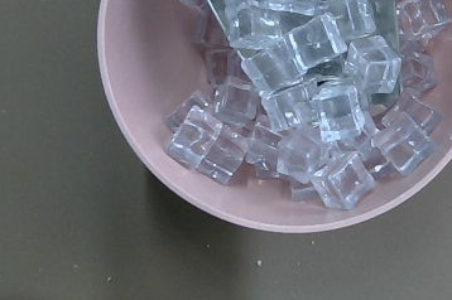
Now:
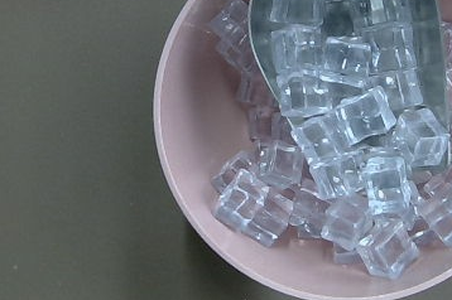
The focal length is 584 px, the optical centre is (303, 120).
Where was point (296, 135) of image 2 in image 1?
[246, 67]
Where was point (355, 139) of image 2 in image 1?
[305, 67]
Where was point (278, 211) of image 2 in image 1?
[233, 148]
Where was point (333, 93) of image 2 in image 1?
[284, 24]
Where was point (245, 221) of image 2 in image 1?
[198, 158]
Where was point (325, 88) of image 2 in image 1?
[275, 20]
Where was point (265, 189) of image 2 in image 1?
[219, 126]
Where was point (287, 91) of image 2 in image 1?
[236, 23]
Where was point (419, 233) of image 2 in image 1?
[378, 167]
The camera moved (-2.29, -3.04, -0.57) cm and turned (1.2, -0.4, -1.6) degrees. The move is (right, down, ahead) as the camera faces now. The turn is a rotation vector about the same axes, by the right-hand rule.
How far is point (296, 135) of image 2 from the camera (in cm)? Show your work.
In image 1: (246, 67)
Lens distortion: small
With the camera's turn undone = (246, 67) rotated by (-1.2, 0.4, 1.6) degrees = (252, 78)
Shift in y = 78 - 135 = -57 px
Pixels from centre = 78 - 120 = -42 px
Depth = (focal length × move down - pixels from centre × move ahead) / shift = (584 × (-3.04) - (-42) × (-0.57)) / (-57) = (-1775.36 - 23.94) / (-57) = -1799.3 / (-57) = 31.6 cm
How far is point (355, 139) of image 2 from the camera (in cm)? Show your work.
In image 1: (305, 67)
Lens distortion: small
With the camera's turn undone = (305, 67) rotated by (-1.2, 0.4, 1.6) degrees = (310, 79)
Shift in y = 79 - 139 = -60 px
Pixels from centre = 79 - 120 = -41 px
Depth = (focal length × move down - pixels from centre × move ahead) / shift = (584 × (-3.04) - (-41) × (-0.57)) / (-60) = (-1775.36 - 23.37) / (-60) = -1798.73 / (-60) = 30.0 cm
